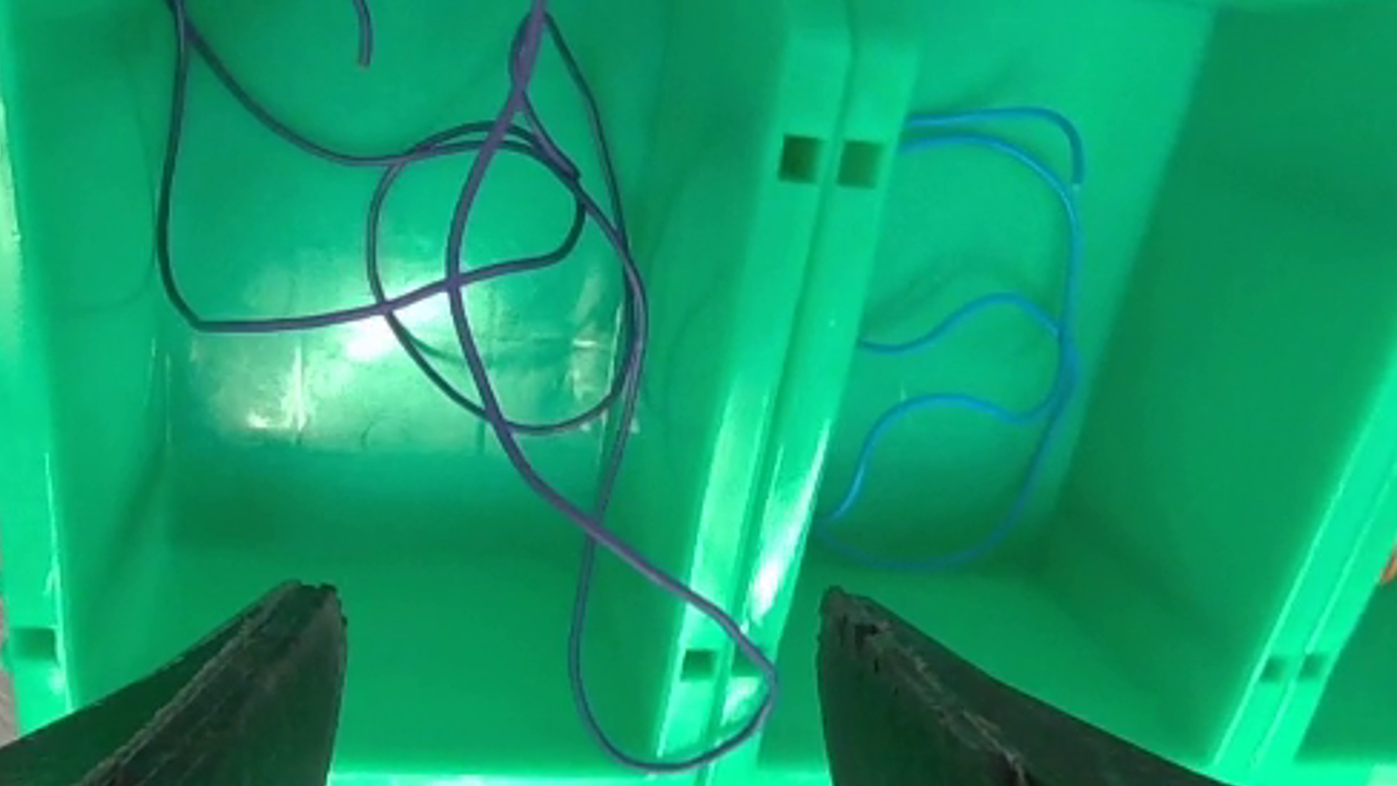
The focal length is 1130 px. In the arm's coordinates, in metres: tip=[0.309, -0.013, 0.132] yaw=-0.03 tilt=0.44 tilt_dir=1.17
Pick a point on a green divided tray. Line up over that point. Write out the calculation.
Green divided tray: pixel (1272, 44)
Spot straight below the gripper: (494, 336)
Error right in the picture ≈ 0.157 m
Error up in the picture ≈ 0.062 m
Picture right, in the arm's axes = (cos(yaw), sin(yaw)) = (cos(-0.03), sin(-0.03)) = (1.000, -0.030)
Picture up, in the arm's axes = (-sin(yaw), cos(yaw)) = (0.030, 1.000)
Move = error right × picture right + error up × picture up = 0.157 × (1.000, -0.030) + 0.062 × (0.030, 1.000) = (0.159, 0.057) m
New position = tip + move = (0.309, -0.013) + (0.159, 0.057) = (0.468, 0.044) m
Distance to move = √(0.159² + 0.057²) = 0.169 m
Lined up to begin with (within 0.02 m)? 0.169 ≥ 0.02, so no
